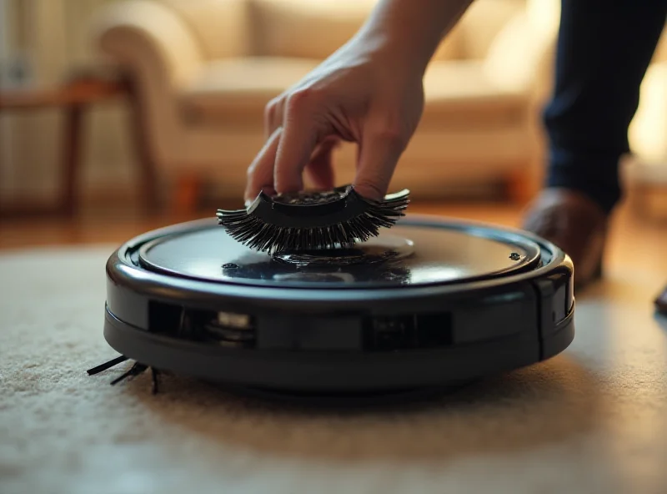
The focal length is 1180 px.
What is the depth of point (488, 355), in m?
0.802
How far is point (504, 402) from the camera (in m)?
0.829
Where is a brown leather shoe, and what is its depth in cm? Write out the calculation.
Location: (571, 229)
Endpoints: (542, 191), (601, 274)
Size in the image = √((601 - 542)² + (274 - 191)²) = 102 px
Real size ≈ 11.0 cm
Depth = focal length × real size / size in the image = 1180 × 11.0 / 102 = 127.3 cm
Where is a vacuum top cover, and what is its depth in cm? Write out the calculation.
Location: (347, 265)
Endpoints: (140, 262), (537, 255)
Size in the image = √((537 - 140)² + (262 - 255)²) = 397 px
Real size ≈ 30.2 cm
Depth = focal length × real size / size in the image = 1180 × 30.2 / 397 = 89.8 cm
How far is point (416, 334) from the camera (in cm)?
78.2
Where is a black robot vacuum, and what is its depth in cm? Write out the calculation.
Location: (341, 308)
Endpoints: (107, 311), (571, 304)
Size in the image = √((571 - 107)² + (311 - 304)²) = 464 px
Real size ≈ 31.7 cm
Depth = focal length × real size / size in the image = 1180 × 31.7 / 464 = 80.6 cm
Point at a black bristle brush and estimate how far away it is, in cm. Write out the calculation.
Location: (312, 219)
Endpoints: (223, 227), (403, 210)
Size in the image = √((403 - 223)² + (227 - 210)²) = 181 px
Real size ≈ 13.8 cm
Depth = focal length × real size / size in the image = 1180 × 13.8 / 181 = 90.0 cm
